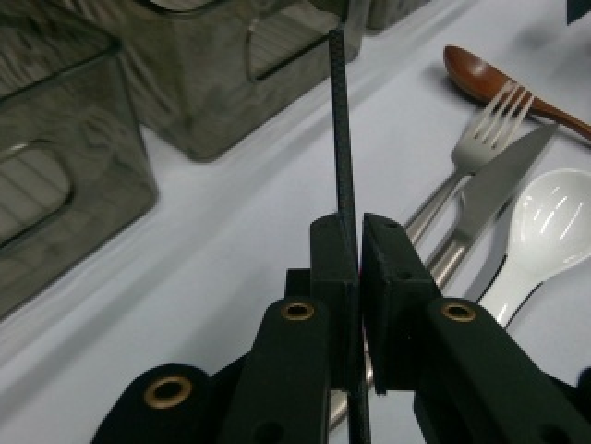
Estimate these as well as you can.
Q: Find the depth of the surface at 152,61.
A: approximately 6.7 inches
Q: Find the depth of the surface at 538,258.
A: approximately 6.7 inches
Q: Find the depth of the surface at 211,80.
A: approximately 6.9 inches
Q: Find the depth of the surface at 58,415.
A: approximately 5.4 inches
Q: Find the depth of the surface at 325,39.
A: approximately 9.0 inches
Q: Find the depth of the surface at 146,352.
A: approximately 5.9 inches
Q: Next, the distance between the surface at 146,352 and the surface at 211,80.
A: approximately 4.4 inches
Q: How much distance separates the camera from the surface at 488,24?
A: approximately 12.7 inches
